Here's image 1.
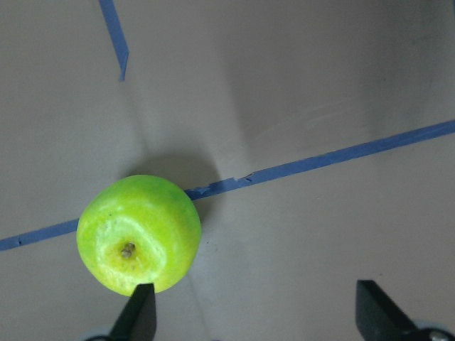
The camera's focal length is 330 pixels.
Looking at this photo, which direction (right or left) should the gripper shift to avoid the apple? right
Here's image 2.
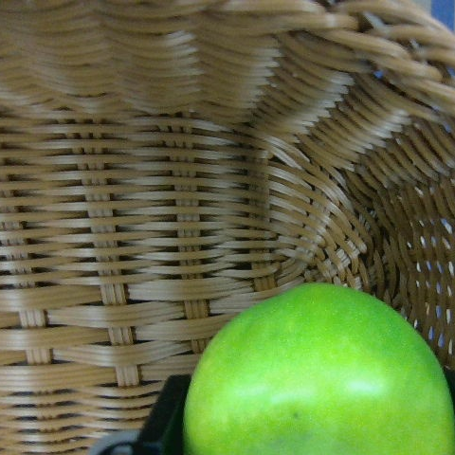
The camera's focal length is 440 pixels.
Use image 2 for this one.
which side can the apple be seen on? right
